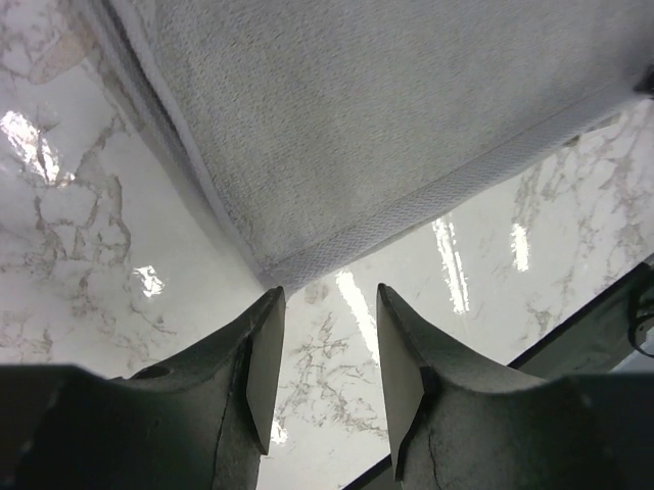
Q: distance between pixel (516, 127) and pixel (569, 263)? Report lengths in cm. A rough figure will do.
Approximately 14cm

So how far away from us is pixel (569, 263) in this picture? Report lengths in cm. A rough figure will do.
Approximately 30cm

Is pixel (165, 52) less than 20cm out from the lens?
Yes

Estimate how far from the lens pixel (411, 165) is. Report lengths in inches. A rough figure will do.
Approximately 8in

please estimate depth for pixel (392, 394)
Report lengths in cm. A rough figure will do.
Approximately 11cm

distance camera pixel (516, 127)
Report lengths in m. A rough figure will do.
Approximately 0.21m

